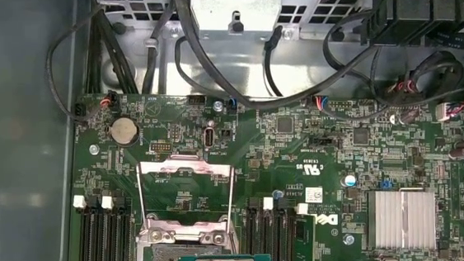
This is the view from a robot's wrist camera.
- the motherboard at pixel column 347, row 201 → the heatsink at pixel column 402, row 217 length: 3.9cm
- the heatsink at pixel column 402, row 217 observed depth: 23.4cm
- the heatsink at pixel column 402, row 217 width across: 4.6cm
